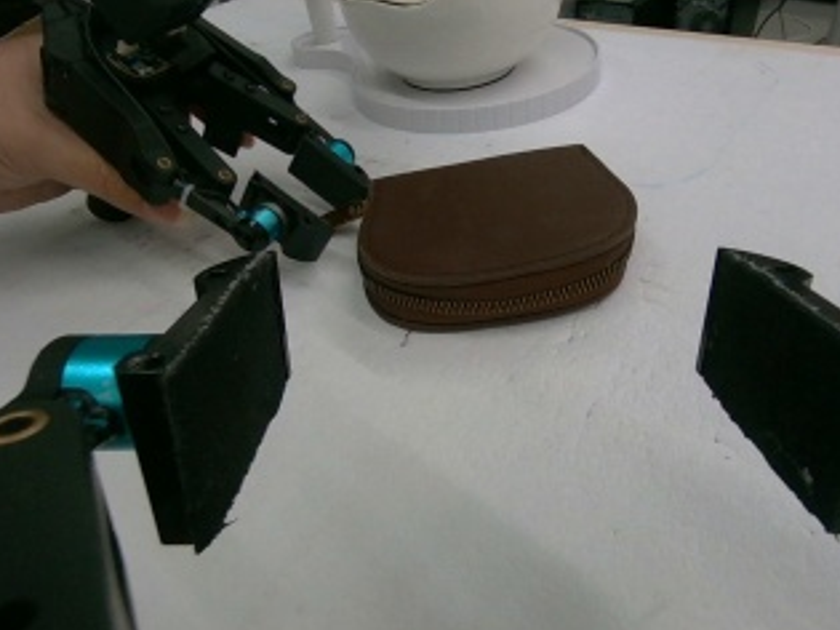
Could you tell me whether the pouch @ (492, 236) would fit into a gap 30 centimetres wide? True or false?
True
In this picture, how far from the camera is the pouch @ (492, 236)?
Roughly 21.1 centimetres from the viewpoint.
